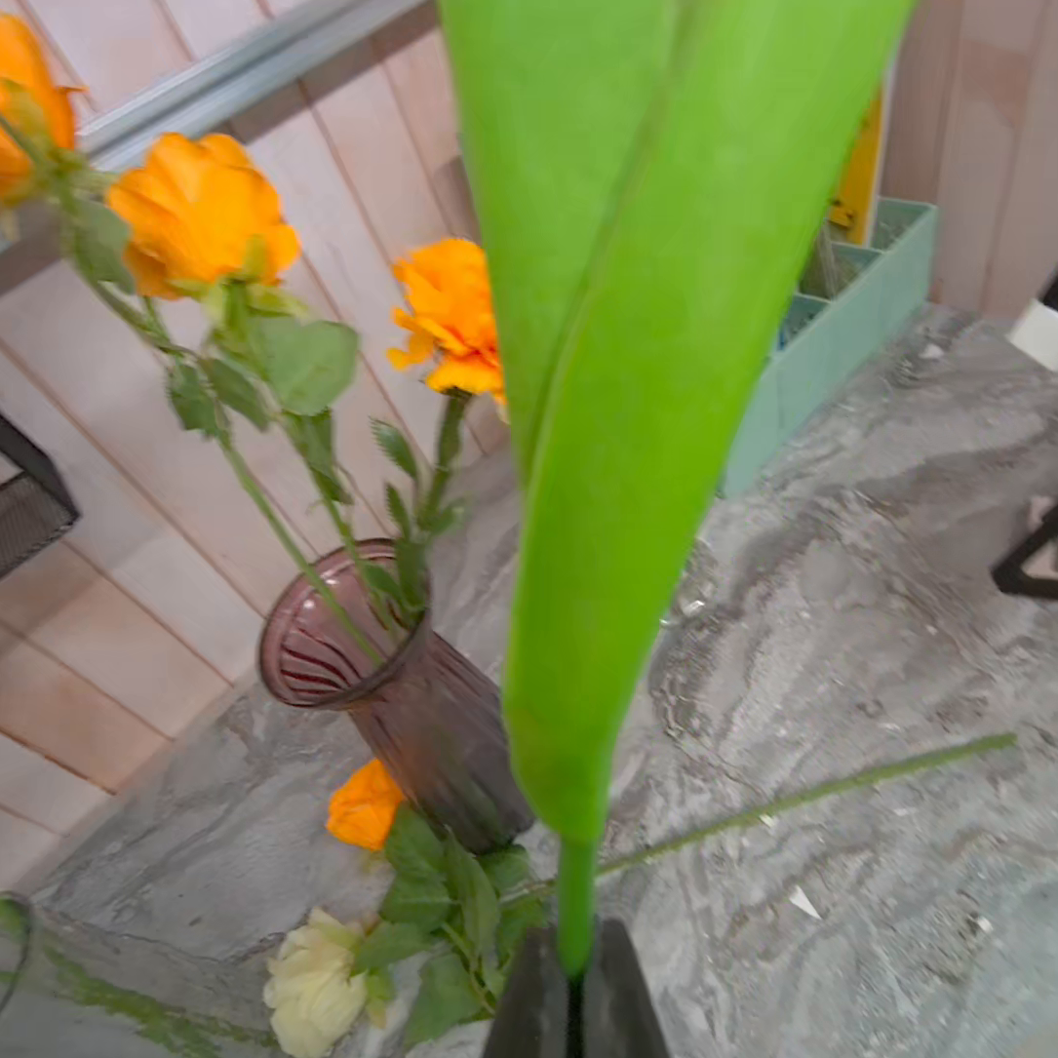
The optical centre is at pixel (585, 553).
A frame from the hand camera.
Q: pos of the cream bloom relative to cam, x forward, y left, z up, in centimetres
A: (39.5, 15.6, -23.7)
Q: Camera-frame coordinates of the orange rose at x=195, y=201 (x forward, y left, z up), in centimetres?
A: (29.3, 16.9, 15.6)
